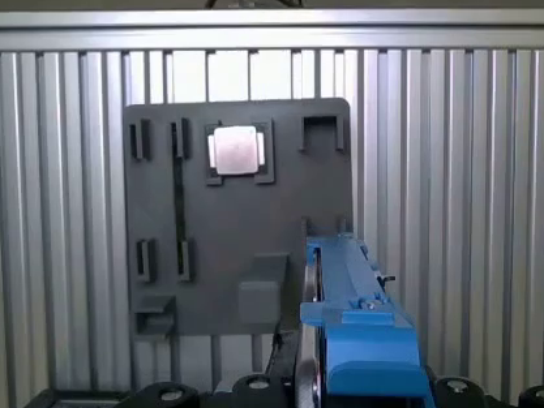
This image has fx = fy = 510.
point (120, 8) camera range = 125.6 cm.
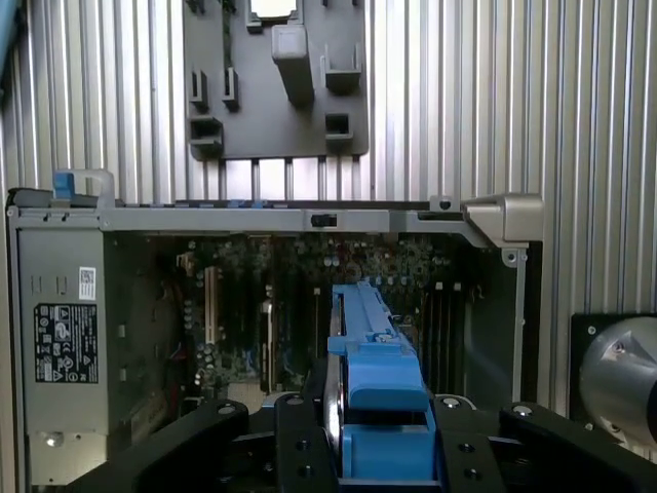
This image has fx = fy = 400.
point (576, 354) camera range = 48.4 cm.
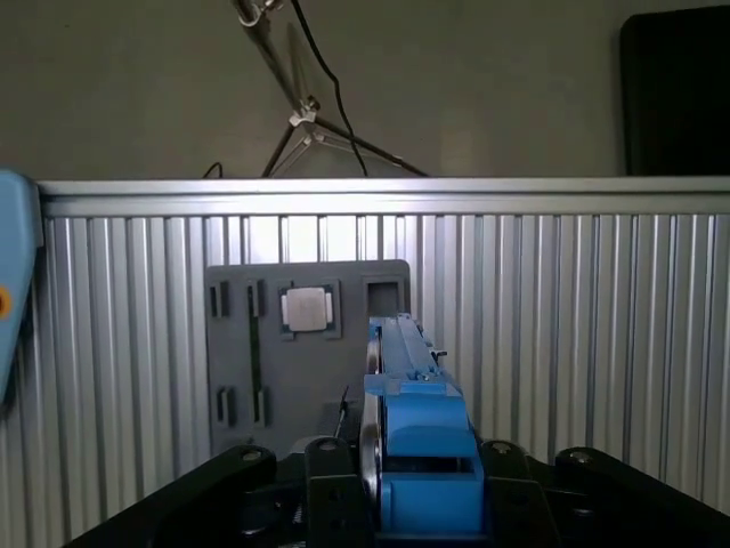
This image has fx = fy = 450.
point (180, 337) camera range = 46.1 cm.
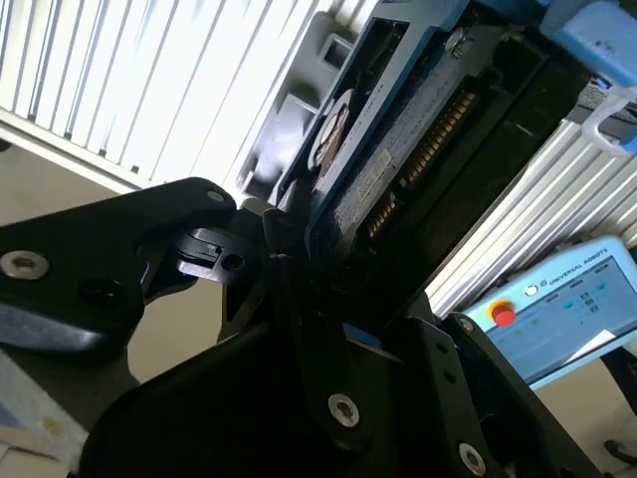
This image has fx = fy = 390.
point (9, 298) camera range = 5.6 cm.
